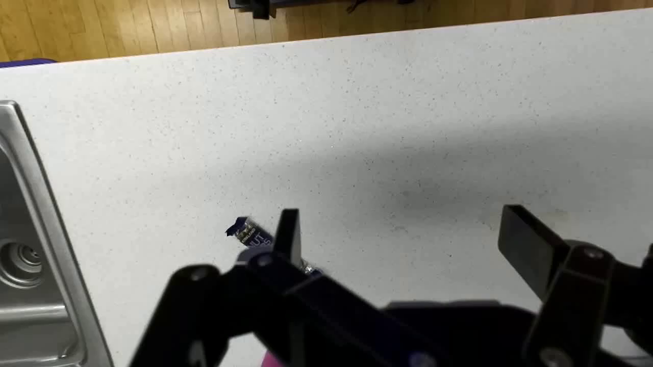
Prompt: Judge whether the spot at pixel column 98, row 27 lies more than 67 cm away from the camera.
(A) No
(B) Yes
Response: (B) Yes

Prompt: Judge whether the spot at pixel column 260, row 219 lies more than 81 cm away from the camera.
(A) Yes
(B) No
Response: (B) No

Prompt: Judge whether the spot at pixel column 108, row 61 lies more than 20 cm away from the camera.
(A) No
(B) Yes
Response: (B) Yes

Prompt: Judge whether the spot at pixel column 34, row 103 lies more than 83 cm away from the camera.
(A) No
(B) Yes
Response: (A) No

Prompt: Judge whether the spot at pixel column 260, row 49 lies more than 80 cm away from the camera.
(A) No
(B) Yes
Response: (A) No

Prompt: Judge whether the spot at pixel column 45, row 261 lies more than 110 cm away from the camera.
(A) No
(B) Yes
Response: (A) No

